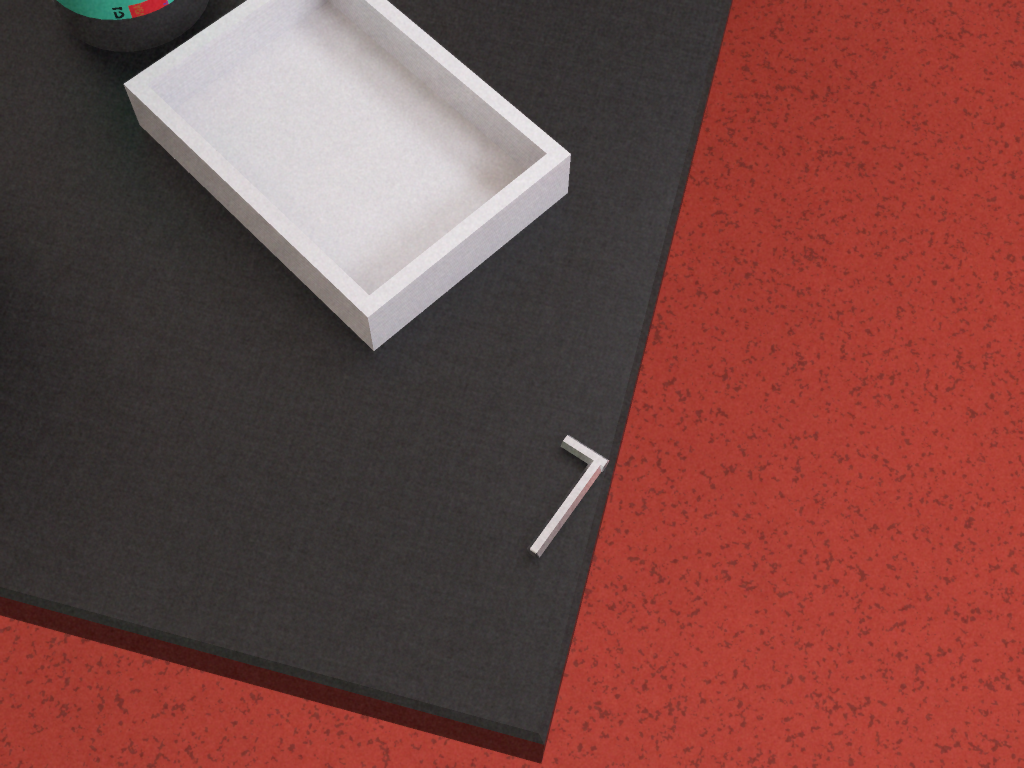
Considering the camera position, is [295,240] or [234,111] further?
[234,111]

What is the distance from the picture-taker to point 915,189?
4.064ft

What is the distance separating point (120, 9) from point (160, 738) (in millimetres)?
731

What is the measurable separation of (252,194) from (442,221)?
0.184 ft

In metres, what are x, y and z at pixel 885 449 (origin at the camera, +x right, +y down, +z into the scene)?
(0.317, 0.056, 1.121)

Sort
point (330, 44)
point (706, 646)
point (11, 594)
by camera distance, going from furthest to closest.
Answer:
point (706, 646) → point (330, 44) → point (11, 594)

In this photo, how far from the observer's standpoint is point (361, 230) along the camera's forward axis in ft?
1.28

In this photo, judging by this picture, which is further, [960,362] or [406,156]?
[960,362]

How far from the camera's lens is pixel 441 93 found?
0.41 meters

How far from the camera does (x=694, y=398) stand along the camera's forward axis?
3.743 feet

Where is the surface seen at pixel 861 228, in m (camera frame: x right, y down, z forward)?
(0.322, -0.143, 1.219)

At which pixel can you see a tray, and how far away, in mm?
(351, 150), 404 mm

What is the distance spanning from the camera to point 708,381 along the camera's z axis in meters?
1.15

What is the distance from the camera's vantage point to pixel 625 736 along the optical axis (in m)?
1.01

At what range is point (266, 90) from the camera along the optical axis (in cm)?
41.4

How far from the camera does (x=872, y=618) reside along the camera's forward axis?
1.06m

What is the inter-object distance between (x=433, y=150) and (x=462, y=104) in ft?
0.06

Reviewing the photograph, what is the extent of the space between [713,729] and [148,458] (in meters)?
0.74
